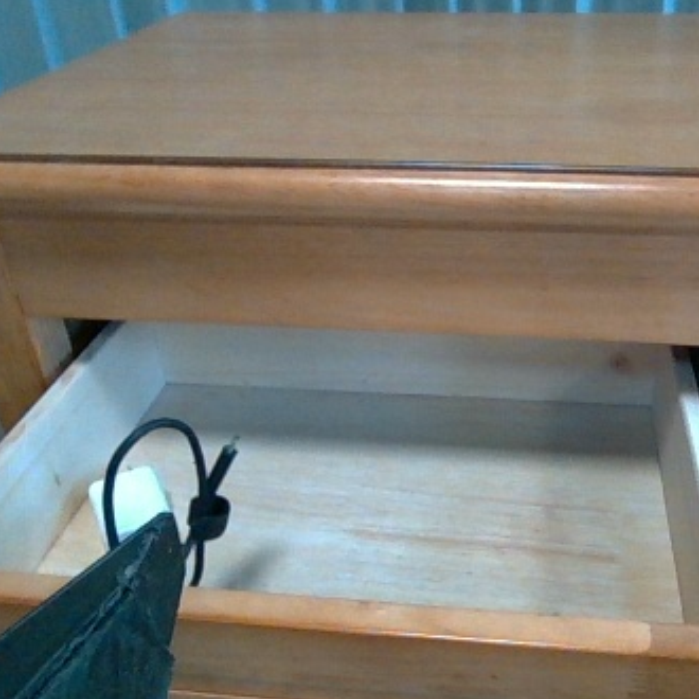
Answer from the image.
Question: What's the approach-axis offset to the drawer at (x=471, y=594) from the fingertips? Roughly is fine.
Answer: 9 inches.

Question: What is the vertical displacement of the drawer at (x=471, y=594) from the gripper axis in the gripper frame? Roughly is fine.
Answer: 10 inches down.

